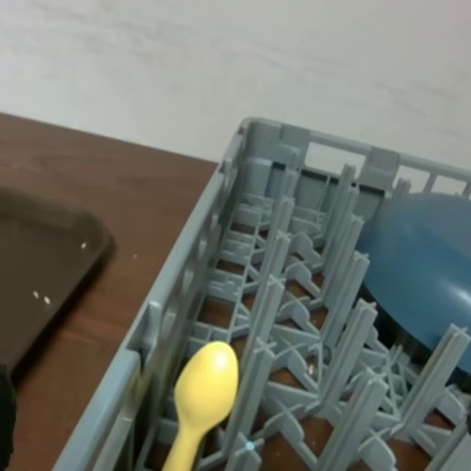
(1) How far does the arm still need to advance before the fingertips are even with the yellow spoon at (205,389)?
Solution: Approx. 12.3 cm
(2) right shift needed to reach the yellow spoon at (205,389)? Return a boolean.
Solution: False
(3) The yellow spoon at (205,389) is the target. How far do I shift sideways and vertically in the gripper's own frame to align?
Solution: Left by 1.8 cm and down by 11.3 cm
